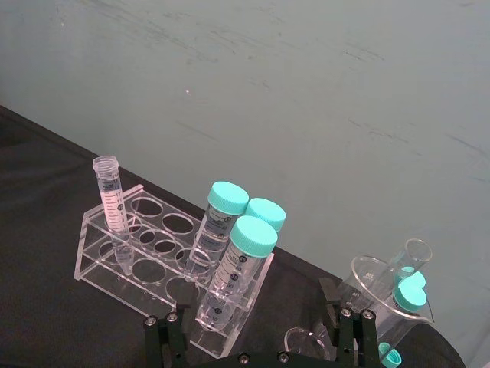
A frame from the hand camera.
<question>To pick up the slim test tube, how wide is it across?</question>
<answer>1.6 centimetres.</answer>
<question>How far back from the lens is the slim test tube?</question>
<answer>24.2 centimetres.</answer>
